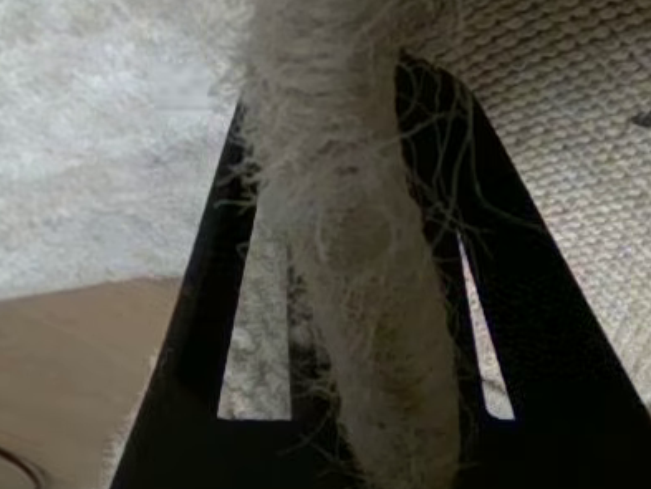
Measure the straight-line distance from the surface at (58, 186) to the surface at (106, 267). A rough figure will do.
9 cm
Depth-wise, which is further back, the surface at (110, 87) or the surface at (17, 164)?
The surface at (17, 164)
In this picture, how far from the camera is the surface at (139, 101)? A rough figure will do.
39 cm
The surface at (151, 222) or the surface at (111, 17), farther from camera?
The surface at (151, 222)
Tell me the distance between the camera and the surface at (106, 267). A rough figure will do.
54 cm
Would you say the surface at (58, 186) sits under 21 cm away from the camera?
No
